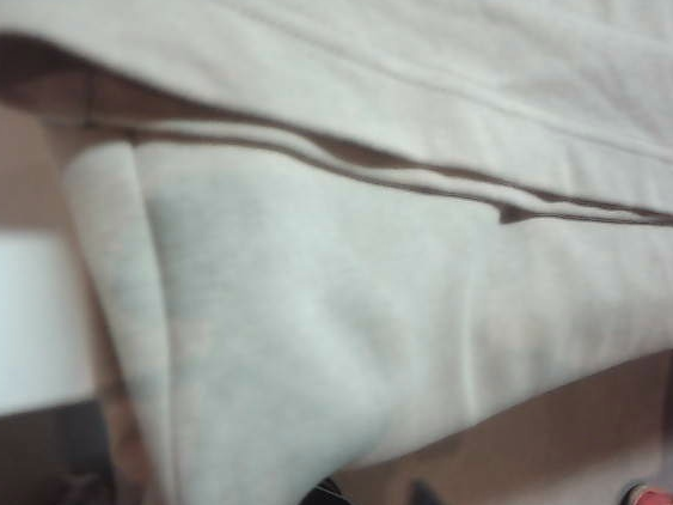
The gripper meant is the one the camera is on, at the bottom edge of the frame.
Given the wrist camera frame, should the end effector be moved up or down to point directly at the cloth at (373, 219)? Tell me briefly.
Up.
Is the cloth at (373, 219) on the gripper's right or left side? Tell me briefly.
Right, I think.
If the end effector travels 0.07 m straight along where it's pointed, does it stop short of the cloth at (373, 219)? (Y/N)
N
